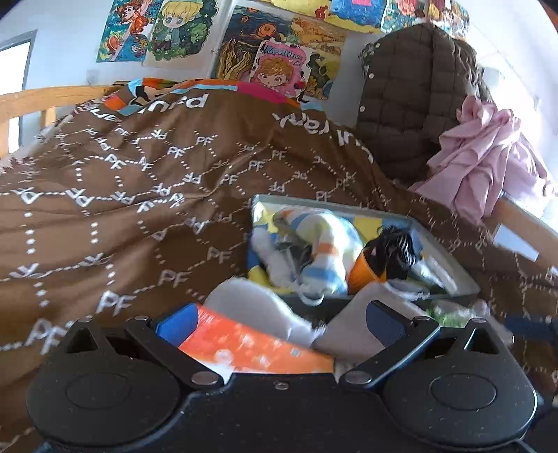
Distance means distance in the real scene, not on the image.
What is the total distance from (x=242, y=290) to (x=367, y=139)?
790mm

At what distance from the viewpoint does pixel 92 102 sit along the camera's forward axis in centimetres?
53.6

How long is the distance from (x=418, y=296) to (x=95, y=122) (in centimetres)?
71.7

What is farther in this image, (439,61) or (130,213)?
(439,61)

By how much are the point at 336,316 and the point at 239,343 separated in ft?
0.366

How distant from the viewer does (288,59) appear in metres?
0.921

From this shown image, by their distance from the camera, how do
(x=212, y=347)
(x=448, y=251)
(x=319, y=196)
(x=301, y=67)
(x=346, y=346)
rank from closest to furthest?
(x=212, y=347)
(x=346, y=346)
(x=448, y=251)
(x=319, y=196)
(x=301, y=67)

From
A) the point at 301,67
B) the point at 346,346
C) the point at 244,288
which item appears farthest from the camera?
the point at 301,67

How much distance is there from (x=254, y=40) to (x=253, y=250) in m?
1.016

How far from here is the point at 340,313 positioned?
9.97 inches

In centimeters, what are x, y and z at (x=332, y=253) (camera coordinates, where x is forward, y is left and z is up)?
(25.0, -4.9, -1.3)

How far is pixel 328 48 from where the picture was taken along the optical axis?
3.026 ft

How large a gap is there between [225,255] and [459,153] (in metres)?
0.610

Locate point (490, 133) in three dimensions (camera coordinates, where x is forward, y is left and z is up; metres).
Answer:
(0.487, -0.559, 0.285)

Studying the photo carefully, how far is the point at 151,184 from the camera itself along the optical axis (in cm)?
38.2

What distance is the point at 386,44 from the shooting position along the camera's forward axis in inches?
27.75

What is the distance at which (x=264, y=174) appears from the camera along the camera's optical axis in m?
0.536

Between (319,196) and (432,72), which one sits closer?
(319,196)

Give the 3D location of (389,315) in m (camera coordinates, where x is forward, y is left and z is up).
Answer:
(0.111, -0.050, -0.035)

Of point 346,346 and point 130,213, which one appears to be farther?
point 130,213

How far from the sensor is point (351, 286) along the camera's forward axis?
293 millimetres

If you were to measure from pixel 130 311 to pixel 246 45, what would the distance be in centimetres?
109.6

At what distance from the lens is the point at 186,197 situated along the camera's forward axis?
1.306 ft
